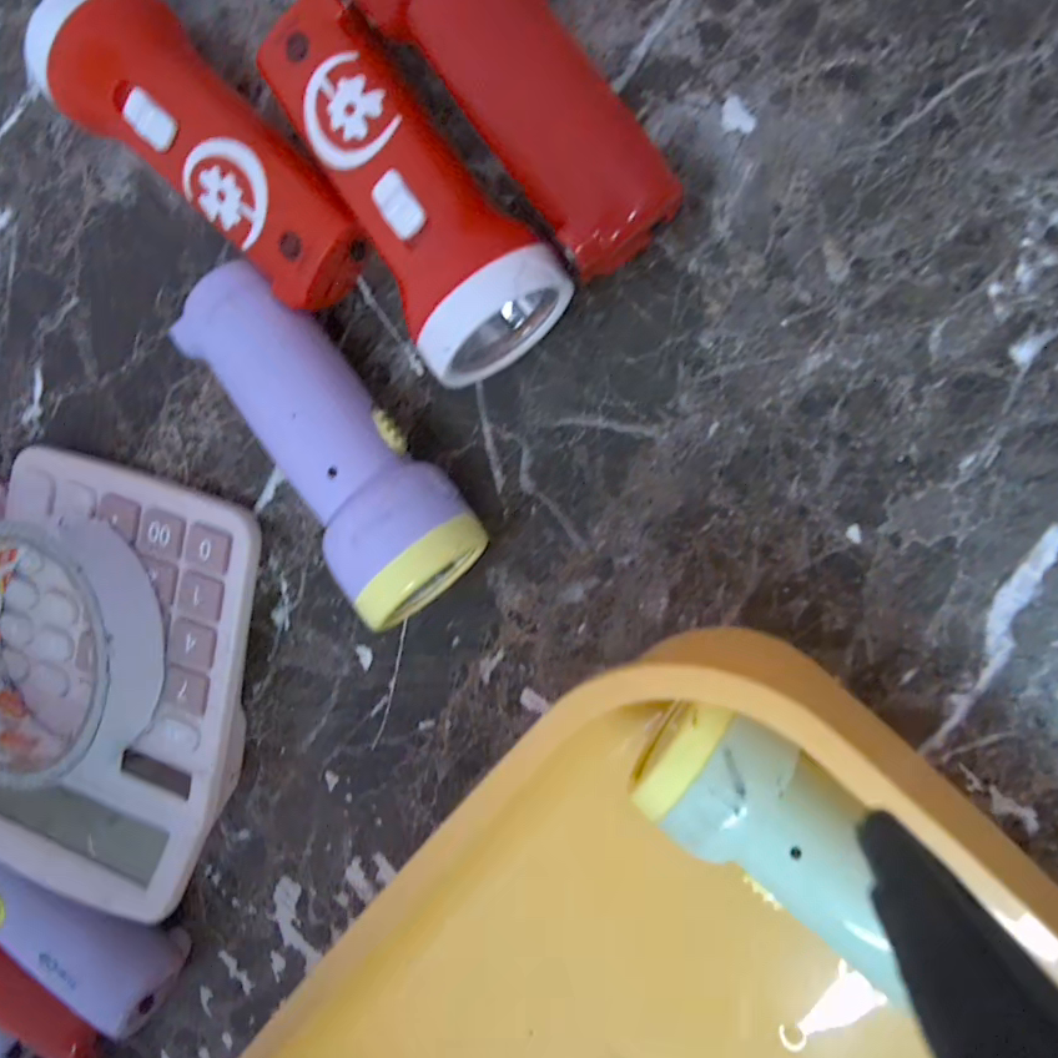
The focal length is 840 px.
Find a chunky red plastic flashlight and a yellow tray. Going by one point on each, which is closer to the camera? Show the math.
Chunky red plastic flashlight: at (484, 286), depth ≈ 23.7 cm
Yellow tray: at (568, 1008), depth ≈ 27.3 cm
Comparison: 23.7 < 27.3
Closer to the camera: chunky red plastic flashlight
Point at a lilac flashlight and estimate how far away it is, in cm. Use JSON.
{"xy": [401, 530], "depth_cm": 24.7}
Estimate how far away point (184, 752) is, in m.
0.300
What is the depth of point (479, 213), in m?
0.242
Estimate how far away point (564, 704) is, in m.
0.208
